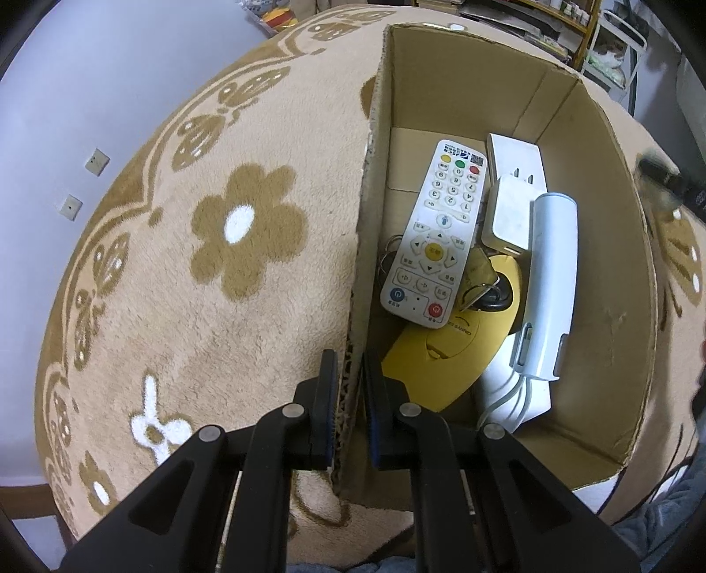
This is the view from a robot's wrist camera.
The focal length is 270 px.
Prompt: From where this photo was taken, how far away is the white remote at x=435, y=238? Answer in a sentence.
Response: The white remote at x=435, y=238 lies at roughly 16.1 centimetres from the camera.

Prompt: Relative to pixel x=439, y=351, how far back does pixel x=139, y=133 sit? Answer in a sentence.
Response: Pixel x=139, y=133 is farther from the camera than pixel x=439, y=351 by 18.4 centimetres.

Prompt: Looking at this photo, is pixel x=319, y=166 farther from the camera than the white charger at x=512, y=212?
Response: yes

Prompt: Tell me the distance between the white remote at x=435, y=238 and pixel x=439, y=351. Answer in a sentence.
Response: Between the white remote at x=435, y=238 and pixel x=439, y=351, the distance is 6.8 centimetres.

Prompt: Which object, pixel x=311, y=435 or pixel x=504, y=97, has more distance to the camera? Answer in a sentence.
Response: Of pixel x=311, y=435 and pixel x=504, y=97, the more distant from the viewpoint is pixel x=504, y=97.

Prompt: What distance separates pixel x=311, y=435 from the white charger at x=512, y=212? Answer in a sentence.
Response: The vector from pixel x=311, y=435 to the white charger at x=512, y=212 has a length of 16.9 centimetres.

